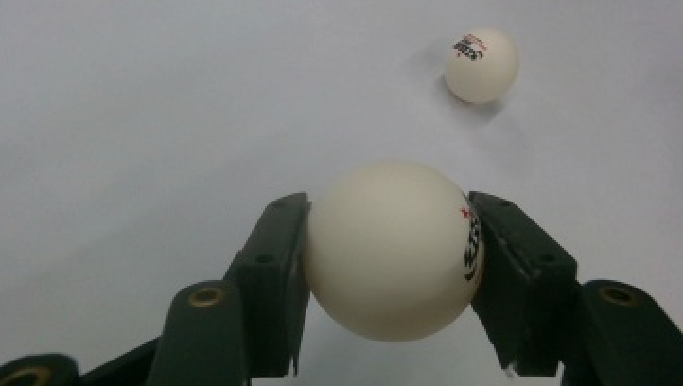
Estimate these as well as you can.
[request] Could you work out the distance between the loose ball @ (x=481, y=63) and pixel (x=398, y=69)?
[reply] The distance is about 50 millimetres.
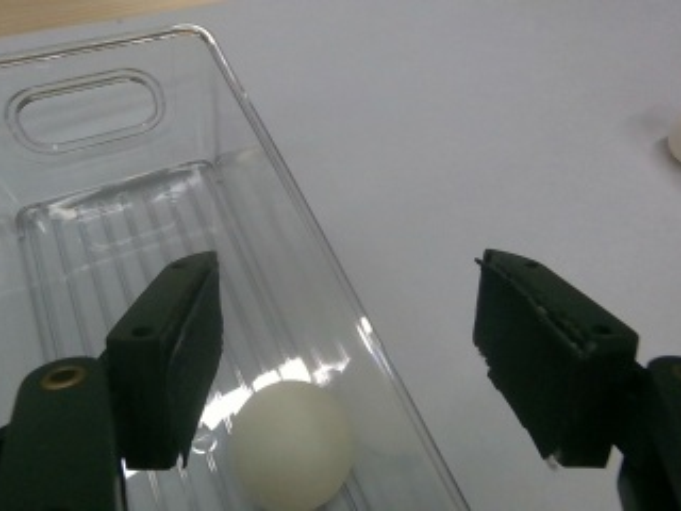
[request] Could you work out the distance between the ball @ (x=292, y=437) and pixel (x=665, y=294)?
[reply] The distance is about 197 millimetres.
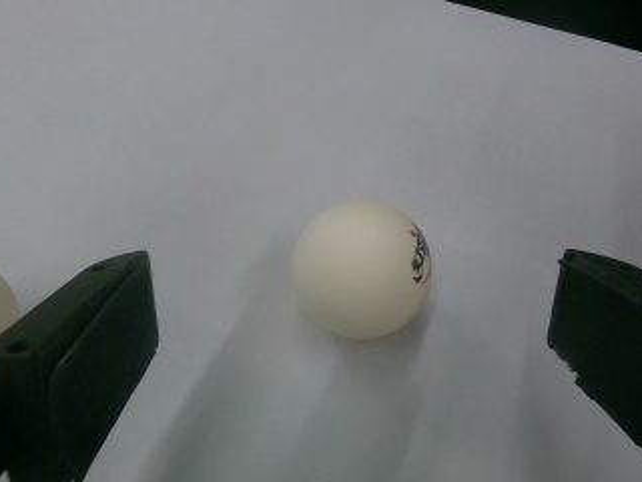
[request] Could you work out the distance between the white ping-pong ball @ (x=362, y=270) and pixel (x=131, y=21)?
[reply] The distance is about 230 millimetres.
